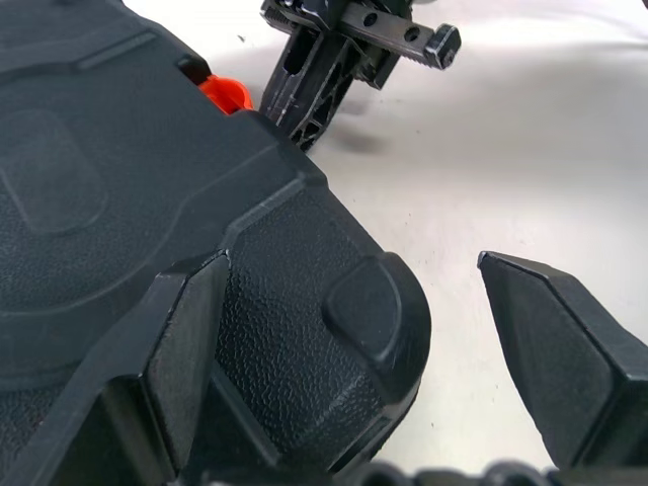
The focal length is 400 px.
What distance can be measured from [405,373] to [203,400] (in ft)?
0.165

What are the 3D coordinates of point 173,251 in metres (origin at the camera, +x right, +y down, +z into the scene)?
(-0.041, 0.001, 0.109)

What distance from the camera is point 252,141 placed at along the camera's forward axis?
0.425 ft

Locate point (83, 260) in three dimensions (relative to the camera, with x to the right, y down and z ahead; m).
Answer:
(-0.065, 0.004, 0.107)

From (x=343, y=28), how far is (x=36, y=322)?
0.146 m

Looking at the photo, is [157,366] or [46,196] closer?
[157,366]

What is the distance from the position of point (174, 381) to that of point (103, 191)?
7.4cm

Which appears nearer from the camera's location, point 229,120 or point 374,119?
point 229,120

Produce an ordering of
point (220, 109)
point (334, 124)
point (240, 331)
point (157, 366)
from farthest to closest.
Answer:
point (334, 124)
point (220, 109)
point (240, 331)
point (157, 366)

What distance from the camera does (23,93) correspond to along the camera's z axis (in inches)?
5.32

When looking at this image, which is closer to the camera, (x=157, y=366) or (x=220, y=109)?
(x=157, y=366)

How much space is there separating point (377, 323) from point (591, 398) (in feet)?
0.167

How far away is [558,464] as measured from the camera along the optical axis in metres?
0.073

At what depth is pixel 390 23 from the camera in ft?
0.494

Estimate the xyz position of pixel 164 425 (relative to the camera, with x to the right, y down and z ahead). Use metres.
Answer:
(-0.026, 0.030, 0.066)

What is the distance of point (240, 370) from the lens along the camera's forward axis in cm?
9.9

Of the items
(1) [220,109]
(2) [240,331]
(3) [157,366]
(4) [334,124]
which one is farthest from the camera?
(4) [334,124]

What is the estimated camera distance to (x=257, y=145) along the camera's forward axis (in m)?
0.129

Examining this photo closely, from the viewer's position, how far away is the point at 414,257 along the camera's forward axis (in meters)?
0.166

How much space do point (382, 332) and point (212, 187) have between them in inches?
2.56

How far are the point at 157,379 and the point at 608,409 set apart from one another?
0.233ft

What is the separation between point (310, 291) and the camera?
0.110 metres

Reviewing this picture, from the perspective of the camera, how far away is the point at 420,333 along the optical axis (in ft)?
0.355
